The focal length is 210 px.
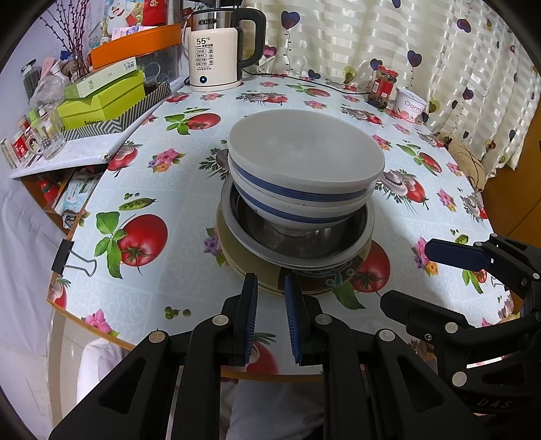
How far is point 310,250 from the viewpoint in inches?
6.50

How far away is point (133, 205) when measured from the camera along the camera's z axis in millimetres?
224

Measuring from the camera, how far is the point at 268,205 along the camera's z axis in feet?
0.391

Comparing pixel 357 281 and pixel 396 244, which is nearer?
pixel 357 281

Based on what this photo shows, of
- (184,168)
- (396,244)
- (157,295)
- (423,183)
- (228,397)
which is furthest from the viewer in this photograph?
(423,183)

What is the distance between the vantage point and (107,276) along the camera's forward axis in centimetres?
17.1

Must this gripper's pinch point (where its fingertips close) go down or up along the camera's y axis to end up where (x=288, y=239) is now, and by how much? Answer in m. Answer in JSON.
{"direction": "up", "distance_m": 0.025}

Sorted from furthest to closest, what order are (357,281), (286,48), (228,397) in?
(286,48) → (357,281) → (228,397)

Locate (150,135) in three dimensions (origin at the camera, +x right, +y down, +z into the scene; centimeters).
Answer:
(-21.7, -16.7, 30.9)

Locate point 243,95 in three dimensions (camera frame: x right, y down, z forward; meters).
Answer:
(-0.060, -0.312, 0.420)

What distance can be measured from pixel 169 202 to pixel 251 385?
0.699 ft

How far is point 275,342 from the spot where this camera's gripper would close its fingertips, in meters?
0.067

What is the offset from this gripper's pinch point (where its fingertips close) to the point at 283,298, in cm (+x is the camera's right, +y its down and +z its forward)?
(1.3, 2.8, 4.8)

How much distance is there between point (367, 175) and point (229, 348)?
0.363 feet

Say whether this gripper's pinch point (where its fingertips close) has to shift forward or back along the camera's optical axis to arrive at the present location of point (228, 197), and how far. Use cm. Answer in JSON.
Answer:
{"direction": "forward", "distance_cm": 2.8}

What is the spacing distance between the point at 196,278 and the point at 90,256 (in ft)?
0.480

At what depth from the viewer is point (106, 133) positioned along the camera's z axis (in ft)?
1.067

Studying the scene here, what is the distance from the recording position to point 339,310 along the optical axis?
174mm

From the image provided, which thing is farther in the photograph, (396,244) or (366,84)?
(366,84)

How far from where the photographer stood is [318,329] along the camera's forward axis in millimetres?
73

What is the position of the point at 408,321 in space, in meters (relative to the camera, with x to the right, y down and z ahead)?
(0.073, 0.049, 0.082)

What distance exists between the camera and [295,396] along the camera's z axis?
0.132 metres

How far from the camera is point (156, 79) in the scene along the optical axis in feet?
1.300

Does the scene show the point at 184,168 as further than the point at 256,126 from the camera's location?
Yes

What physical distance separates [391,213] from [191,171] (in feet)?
0.908

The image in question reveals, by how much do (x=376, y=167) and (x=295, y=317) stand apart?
100 mm

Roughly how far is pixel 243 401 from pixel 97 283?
0.190 m
